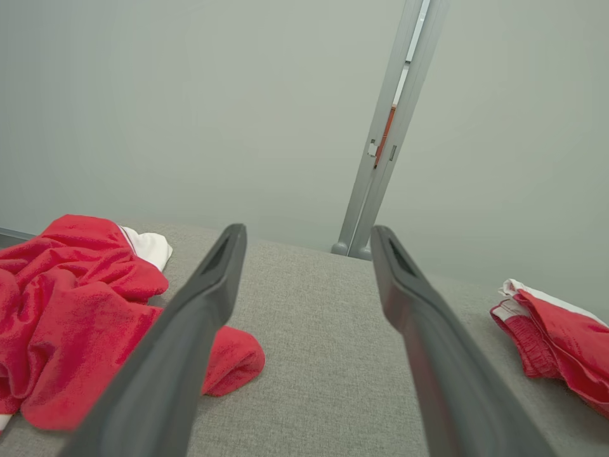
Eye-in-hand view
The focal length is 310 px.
So how much further back is the spot at pixel (155, 185) than the spot at pixel (387, 23), then?
A. 364 mm B. 241 mm C. 549 mm D. 159 mm
Answer:
D
distance camera the spot at pixel (429, 57)
A. 605 mm B. 285 mm C. 1285 mm
Answer:
A
Estimate the real-world distance between the spot at pixel (387, 23) and the spot at pixel (155, 185).
A. 1225 mm B. 619 mm
Answer:
B
Please give distance of the spot at pixel (219, 59) from the spot at pixel (519, 147).
A. 668 mm B. 1612 mm C. 430 mm D. 1038 mm
Answer:
A
So how far away from us is the spot at pixel (219, 59) in this picture?
A. 1104 mm B. 349 mm C. 621 mm D. 196 mm
Answer:
C
